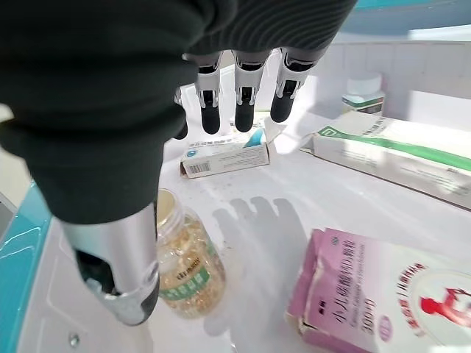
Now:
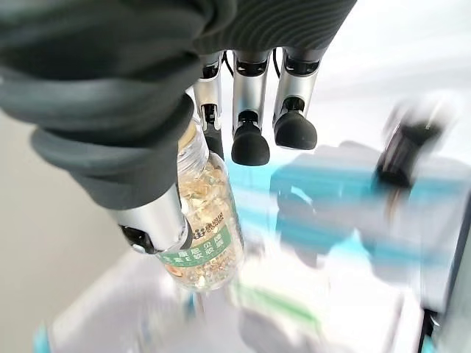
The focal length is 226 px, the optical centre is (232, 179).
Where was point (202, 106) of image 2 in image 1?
moved
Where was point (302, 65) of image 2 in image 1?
on the gripper
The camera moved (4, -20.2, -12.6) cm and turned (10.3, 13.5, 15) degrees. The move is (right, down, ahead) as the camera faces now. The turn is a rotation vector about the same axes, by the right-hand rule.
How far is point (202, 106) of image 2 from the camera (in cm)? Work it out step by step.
In image 1: it moved, so can't triangulate
Estimated depth ~ 13.2 cm
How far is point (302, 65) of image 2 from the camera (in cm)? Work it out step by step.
In image 1: it moves with the camera, so can't triangulate
Estimated depth ~ 10.7 cm
